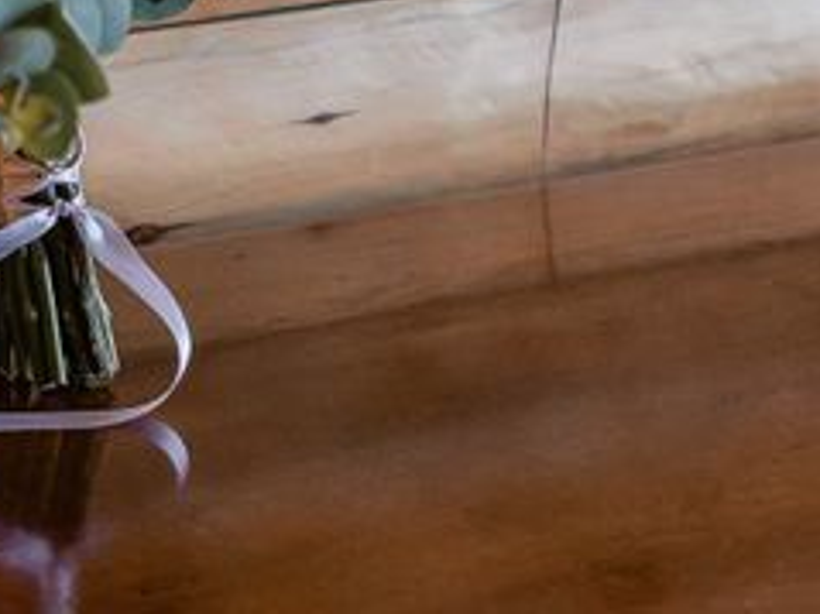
Relative to the camera, the bundled stem at 36,307 sits at a depth of 4.5 feet.
Relative to the camera, the point at 742,162 sits at a depth of 5.1 feet.
Relative to the camera, the point at 351,303 sits at a depth of 4.7 feet.
Relative to the camera, the point at 722,358 sits at a depth of 4.6 feet.
Relative to the camera, the point at 355,252 sits at a depth of 4.9 feet.
